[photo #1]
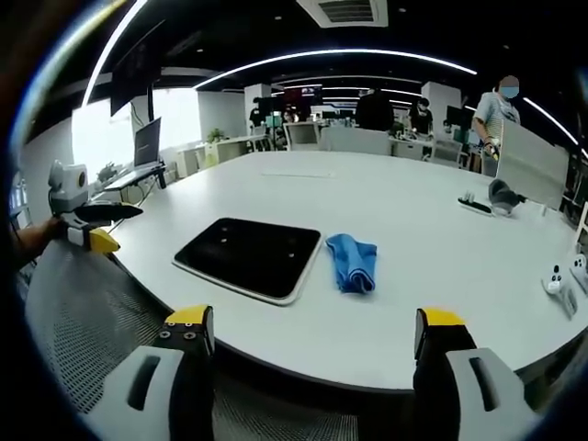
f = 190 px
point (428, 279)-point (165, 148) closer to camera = point (428, 279)
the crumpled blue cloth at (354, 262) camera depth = 0.22 m
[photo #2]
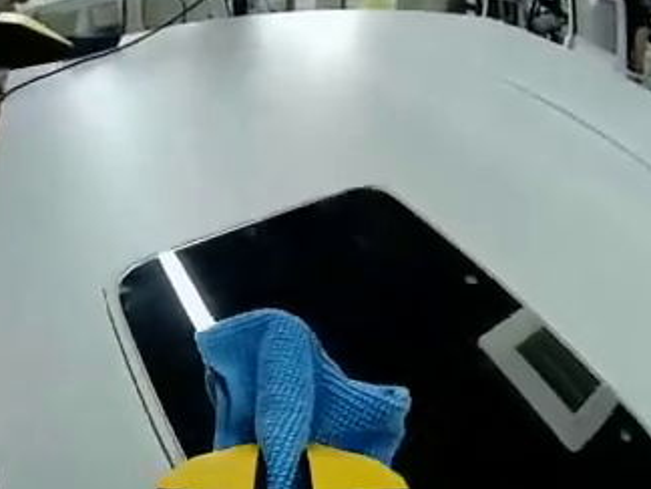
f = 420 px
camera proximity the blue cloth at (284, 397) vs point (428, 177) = the blue cloth at (284, 397)
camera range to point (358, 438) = 0.12 m
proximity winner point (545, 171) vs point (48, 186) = point (48, 186)
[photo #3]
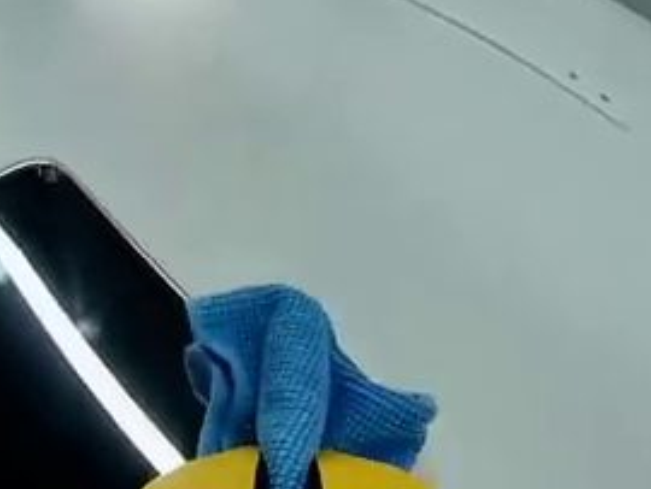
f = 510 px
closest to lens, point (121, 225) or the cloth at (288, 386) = the cloth at (288, 386)
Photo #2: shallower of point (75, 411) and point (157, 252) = point (75, 411)
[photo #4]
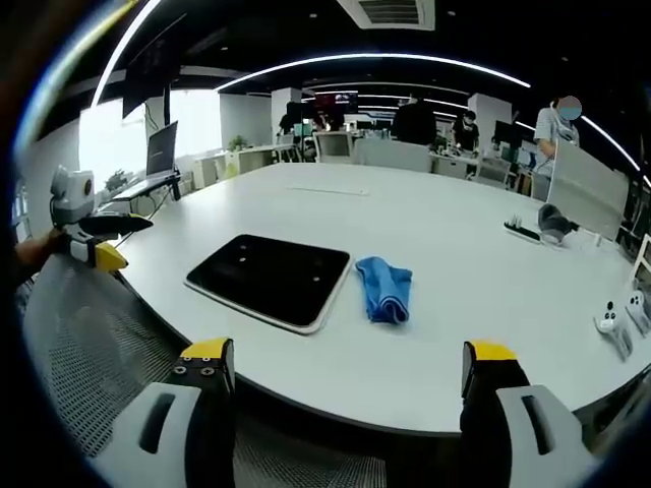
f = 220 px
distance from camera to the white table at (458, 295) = 0.25 m
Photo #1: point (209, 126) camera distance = 4.63 m
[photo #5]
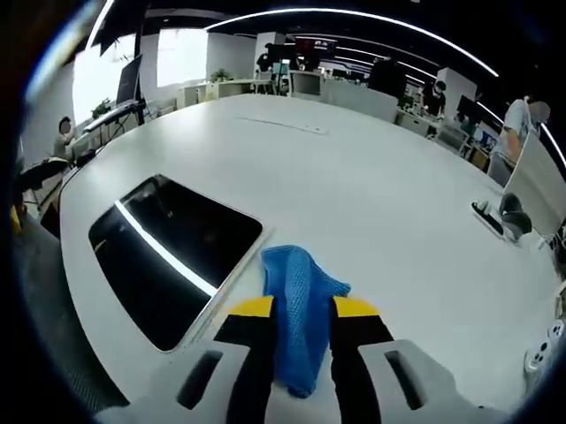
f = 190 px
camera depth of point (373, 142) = 0.46 m
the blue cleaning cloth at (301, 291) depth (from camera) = 0.10 m
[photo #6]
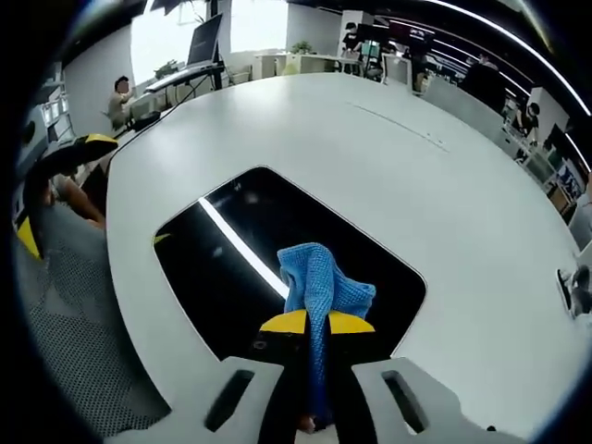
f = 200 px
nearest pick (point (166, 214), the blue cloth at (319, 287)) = the blue cloth at (319, 287)
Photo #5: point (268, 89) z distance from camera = 3.48 m
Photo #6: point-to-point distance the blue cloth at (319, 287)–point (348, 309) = 0.03 m
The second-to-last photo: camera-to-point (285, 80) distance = 3.45 m
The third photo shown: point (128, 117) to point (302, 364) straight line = 0.16 m
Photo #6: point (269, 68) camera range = 3.22 m
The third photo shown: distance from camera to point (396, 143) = 0.25 m
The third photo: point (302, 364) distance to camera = 0.12 m
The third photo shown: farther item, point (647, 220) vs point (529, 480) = point (647, 220)
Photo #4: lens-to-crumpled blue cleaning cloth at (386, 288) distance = 0.22 m
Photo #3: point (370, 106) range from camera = 0.26 m
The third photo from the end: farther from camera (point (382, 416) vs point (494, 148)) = point (494, 148)
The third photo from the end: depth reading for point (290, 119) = 3.73 m
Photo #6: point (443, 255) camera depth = 0.16 m
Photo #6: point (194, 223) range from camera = 0.17 m
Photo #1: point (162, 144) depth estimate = 3.49 m
